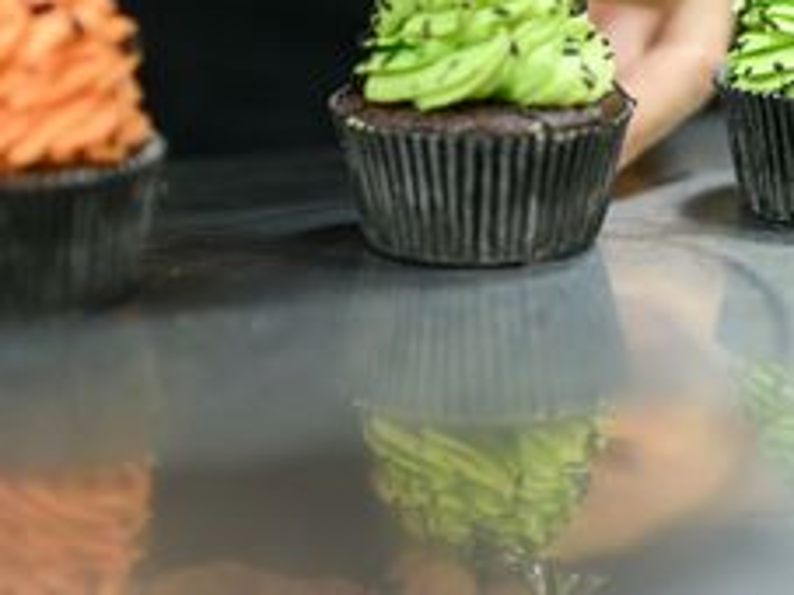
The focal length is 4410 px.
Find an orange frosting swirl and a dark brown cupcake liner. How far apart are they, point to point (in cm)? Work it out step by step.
Orange frosting swirl: at (26, 71), depth ≈ 95.0 cm
Dark brown cupcake liner: at (480, 187), depth ≈ 99.3 cm
Offset across the image ≈ 9.9 cm
Depth offset = 99.3 - 95.0 = 4.3 cm
Straight-line distance = sqrt(offset across the image^2 + depth offset^2) = sqrt(9.9^2 + 4.3^2) = 10.8 cm
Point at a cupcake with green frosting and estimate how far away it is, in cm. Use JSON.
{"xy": [487, 99], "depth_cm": 100.1}
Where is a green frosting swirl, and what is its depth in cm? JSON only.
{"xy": [484, 33], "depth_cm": 99.3}
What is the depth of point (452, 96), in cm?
99.5
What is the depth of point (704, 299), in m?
0.981
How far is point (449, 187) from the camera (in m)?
0.993
